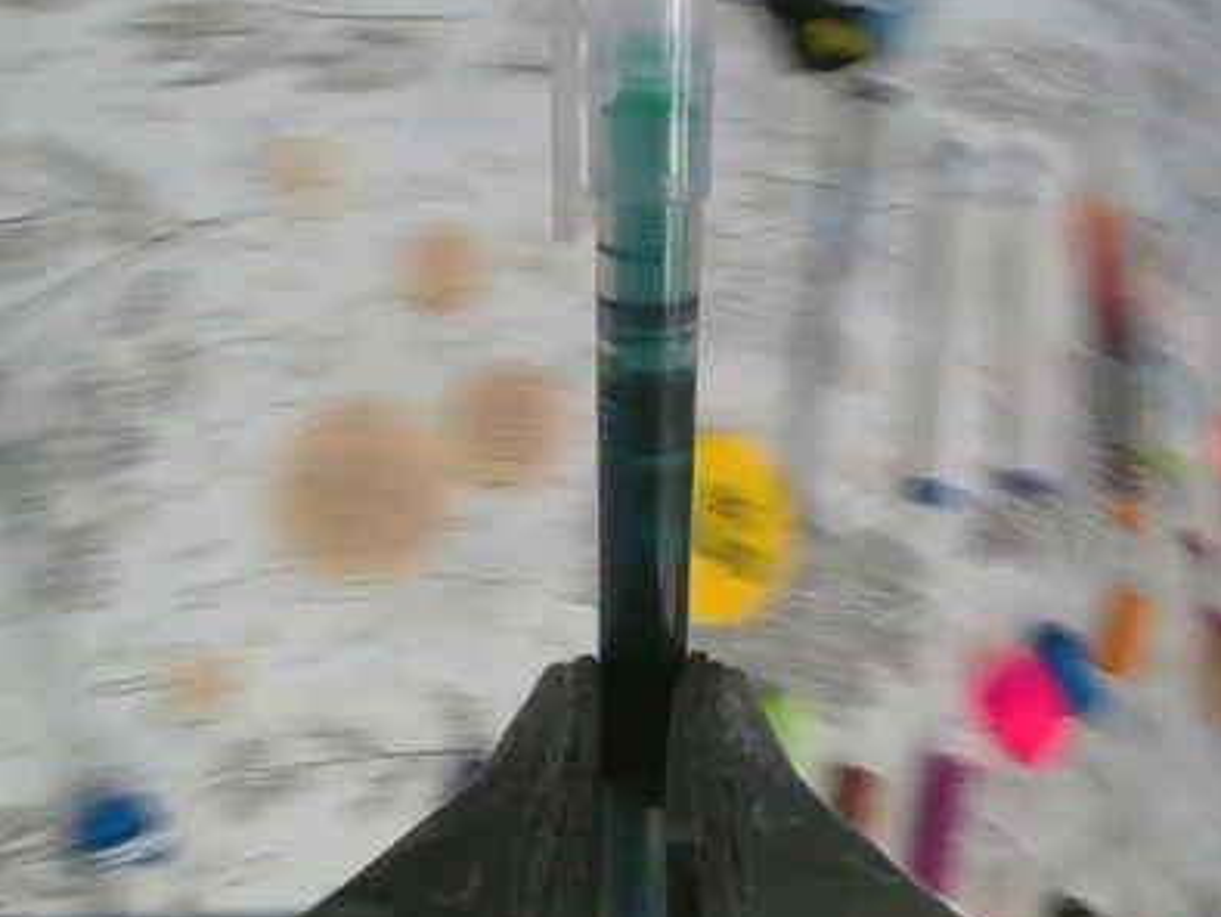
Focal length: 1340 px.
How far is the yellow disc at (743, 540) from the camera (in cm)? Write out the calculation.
True size: about 4.8 cm
Endpoints: (743, 441), (743, 621)
Apparent size = 621 - 441 = 180 px
Depth = focal length * true size / apparent size = 1340 * 4.8 / 180 = 35.7 cm
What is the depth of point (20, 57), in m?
0.246
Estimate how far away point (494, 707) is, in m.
0.312
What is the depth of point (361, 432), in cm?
29.0
